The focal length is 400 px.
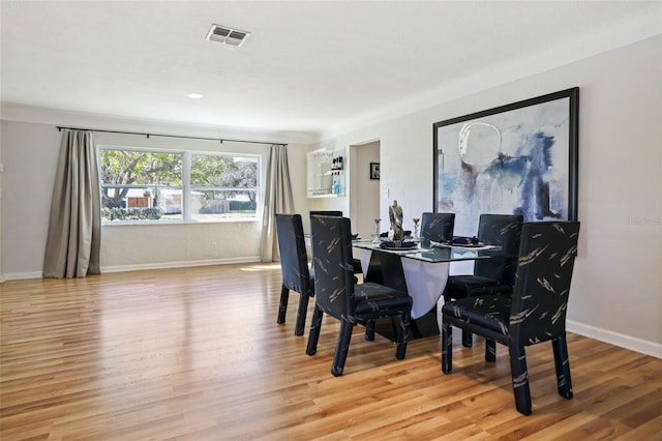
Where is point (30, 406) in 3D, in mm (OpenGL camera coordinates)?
(-1584, -978, -2113)

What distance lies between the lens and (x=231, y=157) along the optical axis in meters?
7.30

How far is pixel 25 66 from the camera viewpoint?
12.7 feet

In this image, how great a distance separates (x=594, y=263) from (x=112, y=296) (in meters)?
4.87

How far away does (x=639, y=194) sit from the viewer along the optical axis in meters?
2.90

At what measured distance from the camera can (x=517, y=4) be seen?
267cm

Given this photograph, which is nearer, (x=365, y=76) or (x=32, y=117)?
(x=365, y=76)

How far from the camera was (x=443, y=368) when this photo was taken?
2.52 m

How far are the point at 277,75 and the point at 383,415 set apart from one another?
333cm

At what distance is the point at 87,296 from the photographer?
463cm

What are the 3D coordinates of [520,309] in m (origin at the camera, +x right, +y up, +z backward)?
(0.95, -0.44, -2.00)

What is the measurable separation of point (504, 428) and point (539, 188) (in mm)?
2303

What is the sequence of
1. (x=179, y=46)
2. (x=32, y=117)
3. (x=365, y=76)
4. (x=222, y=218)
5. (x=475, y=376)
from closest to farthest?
(x=475, y=376)
(x=179, y=46)
(x=365, y=76)
(x=32, y=117)
(x=222, y=218)

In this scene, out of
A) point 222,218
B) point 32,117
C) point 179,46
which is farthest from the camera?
point 222,218

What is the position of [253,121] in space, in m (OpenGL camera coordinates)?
(-1.25, 1.60, -6.51)

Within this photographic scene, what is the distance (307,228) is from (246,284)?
2.42 meters

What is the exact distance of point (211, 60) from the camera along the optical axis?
146 inches

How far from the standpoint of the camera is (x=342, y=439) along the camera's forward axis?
1810 mm

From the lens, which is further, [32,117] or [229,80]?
[32,117]

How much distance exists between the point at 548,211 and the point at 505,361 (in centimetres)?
147

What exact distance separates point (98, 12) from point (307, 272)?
7.81 ft

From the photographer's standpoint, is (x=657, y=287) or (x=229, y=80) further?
(x=229, y=80)

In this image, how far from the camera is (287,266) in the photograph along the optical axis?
3484 millimetres
